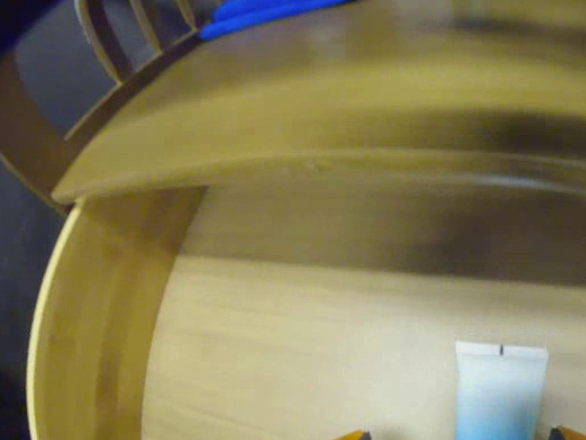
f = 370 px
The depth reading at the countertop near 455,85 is 11.4 cm.
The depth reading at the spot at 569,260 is 16.0 cm.
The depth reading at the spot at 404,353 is 17.1 cm.
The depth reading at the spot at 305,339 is 20.0 cm.
